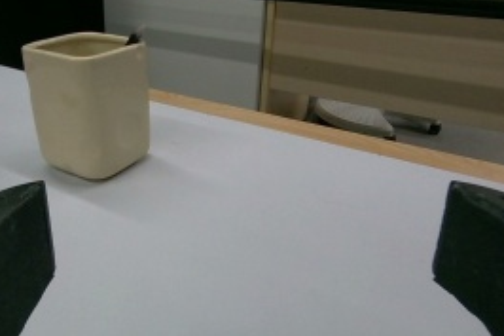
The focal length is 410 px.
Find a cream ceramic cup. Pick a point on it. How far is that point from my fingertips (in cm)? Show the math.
Where the fingertips would meet: at (238, 194), depth ≈ 11.2 cm
Cream ceramic cup: at (84, 71), depth ≈ 30.0 cm
Ahead = object depth − fingertip depth = 30.0 − 11.2 = 18.8 cm
Right of the fingertips ≈ -9.7 cm
Down from the fingertips ≈ -7.9 cm
Straight-line distance = √(ahead² + right² + down²) = √(18.8² + (-9.7)² + (-7.9)²) = 22.6 cm
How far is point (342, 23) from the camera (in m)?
1.37
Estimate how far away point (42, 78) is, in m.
0.32
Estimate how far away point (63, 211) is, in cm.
31.3
